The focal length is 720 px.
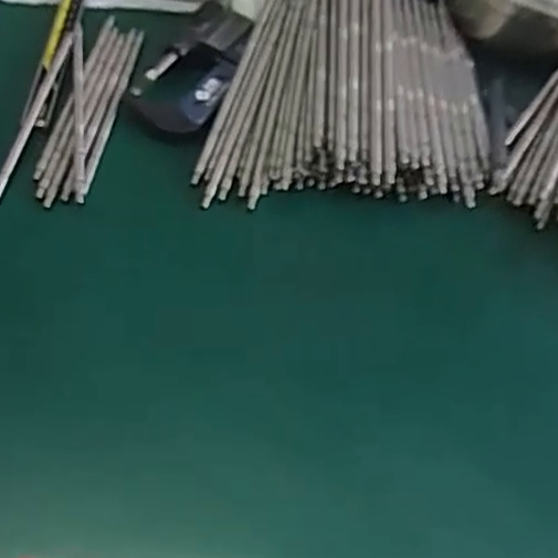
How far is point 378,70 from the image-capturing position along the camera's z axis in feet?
1.466

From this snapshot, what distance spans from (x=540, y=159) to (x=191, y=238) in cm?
20.5

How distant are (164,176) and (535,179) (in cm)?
20.4

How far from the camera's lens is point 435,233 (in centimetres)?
42.8

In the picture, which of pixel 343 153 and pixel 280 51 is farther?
pixel 280 51

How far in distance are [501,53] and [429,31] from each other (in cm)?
4.8

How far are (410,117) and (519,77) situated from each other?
103mm

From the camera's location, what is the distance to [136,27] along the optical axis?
19.38 inches

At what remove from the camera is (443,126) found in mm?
450

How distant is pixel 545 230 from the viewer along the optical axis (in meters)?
0.431

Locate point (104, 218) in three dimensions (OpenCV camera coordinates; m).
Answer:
(-0.094, -0.032, 0.381)

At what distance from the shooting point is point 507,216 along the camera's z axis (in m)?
0.438

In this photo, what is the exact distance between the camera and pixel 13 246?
0.359 meters

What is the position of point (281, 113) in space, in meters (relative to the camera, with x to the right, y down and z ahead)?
(-0.003, -0.091, 0.439)

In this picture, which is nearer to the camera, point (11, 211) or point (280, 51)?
point (11, 211)

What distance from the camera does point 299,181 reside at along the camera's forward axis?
1.391 feet

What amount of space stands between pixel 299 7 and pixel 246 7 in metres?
0.032

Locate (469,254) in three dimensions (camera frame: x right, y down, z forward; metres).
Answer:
(0.097, -0.009, 0.420)

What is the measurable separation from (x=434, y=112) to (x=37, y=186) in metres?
0.227

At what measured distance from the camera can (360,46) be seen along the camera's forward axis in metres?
0.452
